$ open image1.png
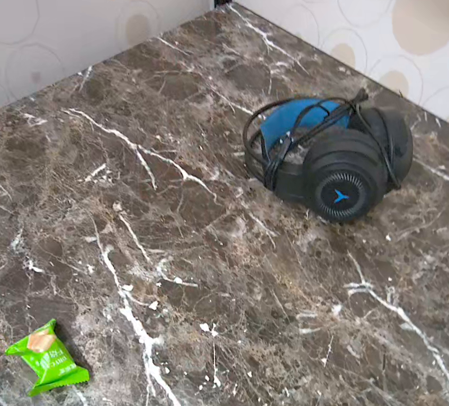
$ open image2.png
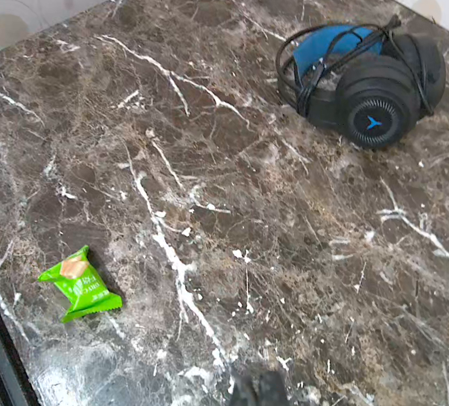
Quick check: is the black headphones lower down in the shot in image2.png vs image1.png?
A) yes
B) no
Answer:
B
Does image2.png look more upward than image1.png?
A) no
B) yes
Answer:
A
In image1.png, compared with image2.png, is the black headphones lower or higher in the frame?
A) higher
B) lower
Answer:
B
